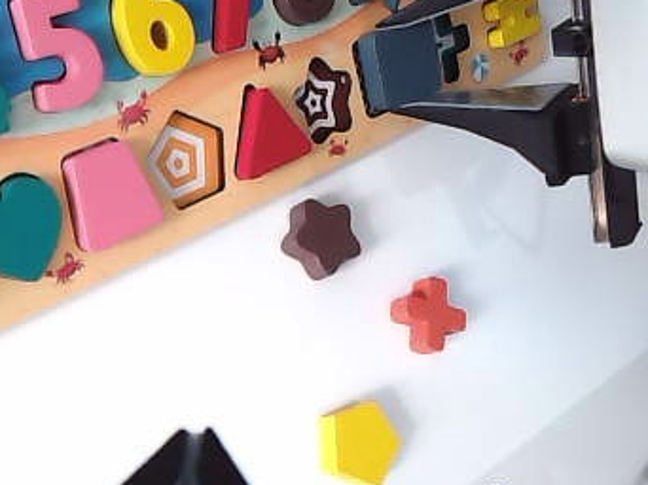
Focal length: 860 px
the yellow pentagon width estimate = 3 centimeters
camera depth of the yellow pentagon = 33 centimeters
